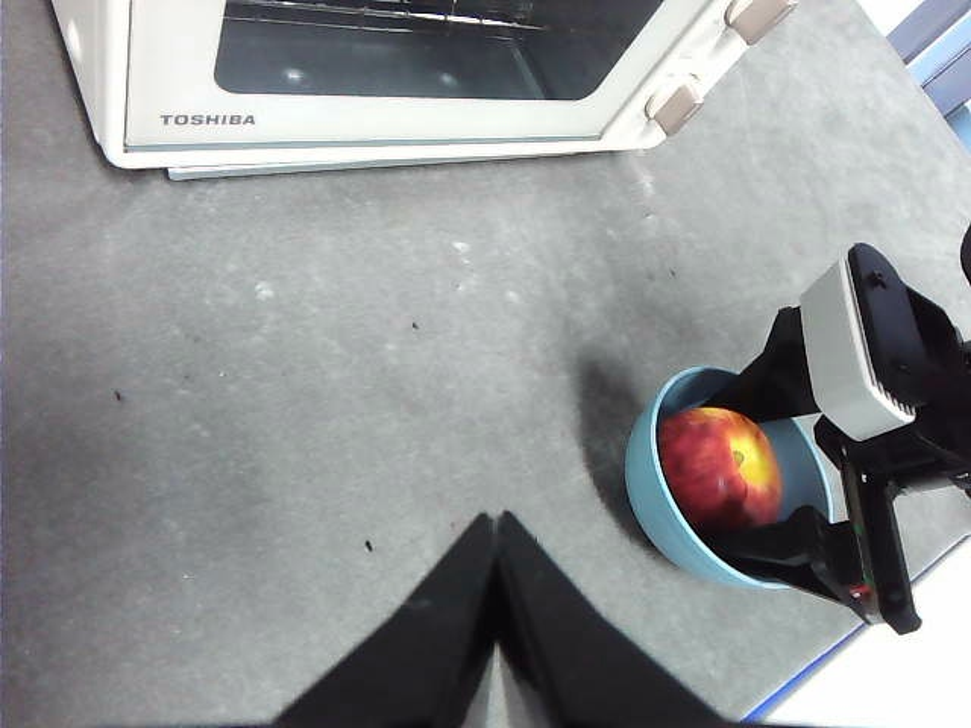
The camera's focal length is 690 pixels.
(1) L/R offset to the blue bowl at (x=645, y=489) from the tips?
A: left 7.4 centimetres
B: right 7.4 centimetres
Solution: B
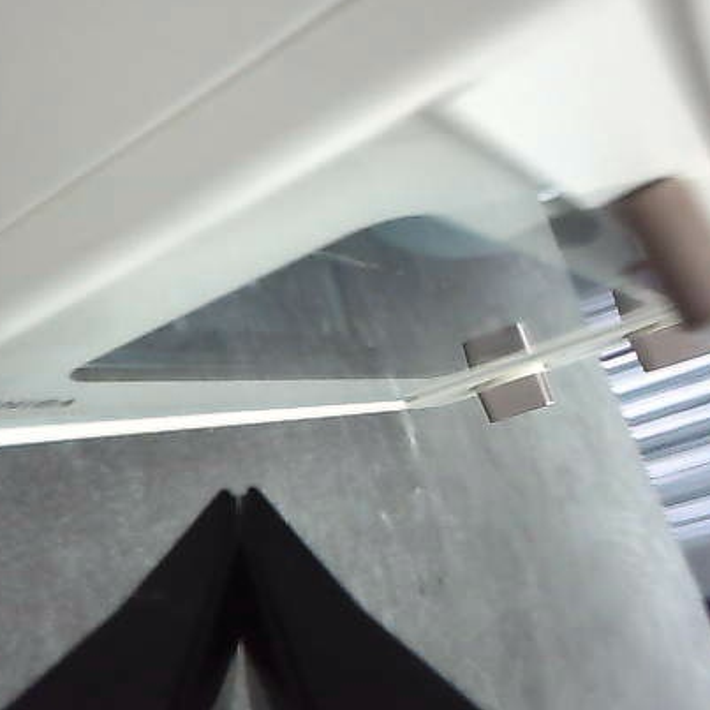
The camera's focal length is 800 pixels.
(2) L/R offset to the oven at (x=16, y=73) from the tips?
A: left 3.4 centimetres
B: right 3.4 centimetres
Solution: A
